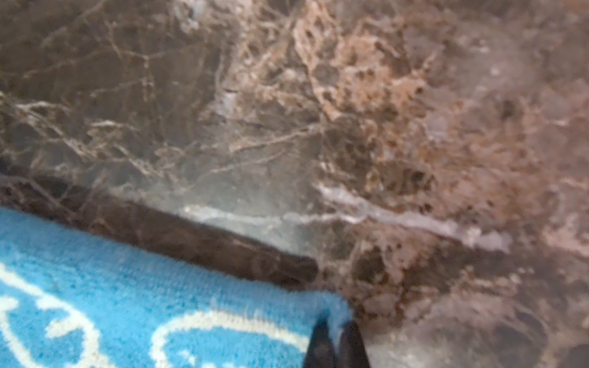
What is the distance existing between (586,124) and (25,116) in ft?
0.458

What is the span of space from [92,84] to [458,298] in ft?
0.350

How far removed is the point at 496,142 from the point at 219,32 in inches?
2.65

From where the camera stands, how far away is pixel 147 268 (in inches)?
4.16

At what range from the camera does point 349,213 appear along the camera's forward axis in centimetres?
8.9

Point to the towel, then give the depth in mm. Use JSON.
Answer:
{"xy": [19, 318], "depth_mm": 122}

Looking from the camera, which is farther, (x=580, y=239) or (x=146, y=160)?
(x=146, y=160)

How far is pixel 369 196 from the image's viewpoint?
86 mm

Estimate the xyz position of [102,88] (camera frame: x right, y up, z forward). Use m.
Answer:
(-0.049, 0.024, 0.096)

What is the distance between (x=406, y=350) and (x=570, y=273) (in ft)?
0.148

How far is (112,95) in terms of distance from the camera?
0.096m

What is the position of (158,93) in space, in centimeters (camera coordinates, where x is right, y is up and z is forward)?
(-3.4, 2.2, 9.2)

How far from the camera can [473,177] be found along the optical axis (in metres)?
0.078

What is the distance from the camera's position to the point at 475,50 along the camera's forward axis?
0.069 meters

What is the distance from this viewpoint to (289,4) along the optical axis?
76 mm

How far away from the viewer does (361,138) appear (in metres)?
0.082

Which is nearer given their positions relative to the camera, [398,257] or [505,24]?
[505,24]

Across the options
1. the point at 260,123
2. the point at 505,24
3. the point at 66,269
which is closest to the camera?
the point at 505,24
